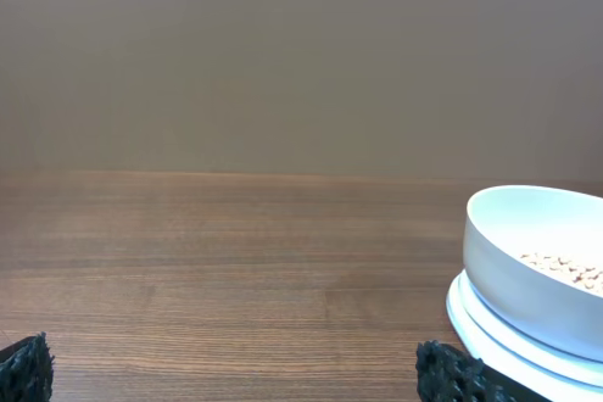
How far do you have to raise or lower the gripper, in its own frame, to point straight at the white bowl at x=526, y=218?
Down 3.3 inches.
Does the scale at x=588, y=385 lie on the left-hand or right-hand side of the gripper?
Right.
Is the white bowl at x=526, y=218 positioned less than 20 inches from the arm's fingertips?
Yes.
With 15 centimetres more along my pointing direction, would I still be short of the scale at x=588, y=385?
No.
